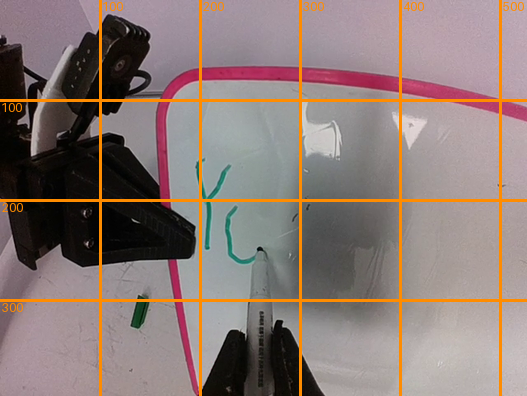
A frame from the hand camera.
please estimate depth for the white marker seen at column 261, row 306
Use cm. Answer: 10.5
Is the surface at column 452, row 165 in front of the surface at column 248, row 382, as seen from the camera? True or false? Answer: False.
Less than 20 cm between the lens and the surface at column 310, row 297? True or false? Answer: True.
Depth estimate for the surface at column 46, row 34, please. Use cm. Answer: 44.9
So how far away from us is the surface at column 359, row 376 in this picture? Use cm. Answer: 15.0
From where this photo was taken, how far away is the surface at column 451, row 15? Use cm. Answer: 30.7
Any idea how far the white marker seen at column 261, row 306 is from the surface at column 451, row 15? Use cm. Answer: 49.1
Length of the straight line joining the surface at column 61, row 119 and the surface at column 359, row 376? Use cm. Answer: 24.3
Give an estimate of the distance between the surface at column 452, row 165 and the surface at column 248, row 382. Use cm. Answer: 10.9
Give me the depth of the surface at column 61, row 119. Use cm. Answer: 13.7
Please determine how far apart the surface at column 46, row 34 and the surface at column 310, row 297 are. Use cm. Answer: 73.0
